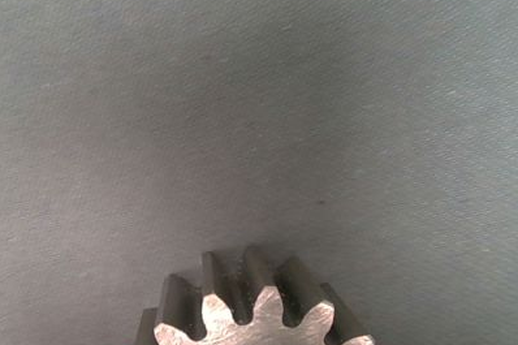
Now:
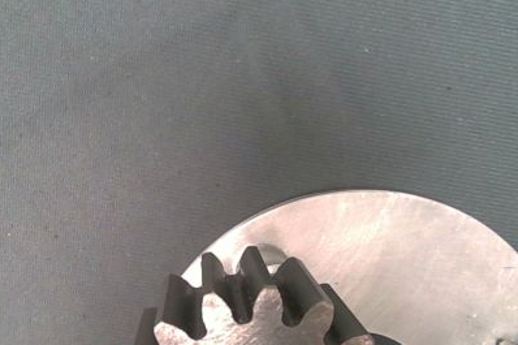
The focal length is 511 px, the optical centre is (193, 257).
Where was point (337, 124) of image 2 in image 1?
out of view
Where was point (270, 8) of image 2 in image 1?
out of view
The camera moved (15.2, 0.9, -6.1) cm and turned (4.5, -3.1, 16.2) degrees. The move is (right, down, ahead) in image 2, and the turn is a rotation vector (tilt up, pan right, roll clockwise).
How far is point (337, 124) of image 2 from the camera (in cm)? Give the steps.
In image 1: out of view, so can't triangulate
Estimated depth ~ 15.2 cm
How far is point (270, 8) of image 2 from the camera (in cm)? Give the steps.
In image 1: out of view, so can't triangulate
Estimated depth ~ 14.6 cm
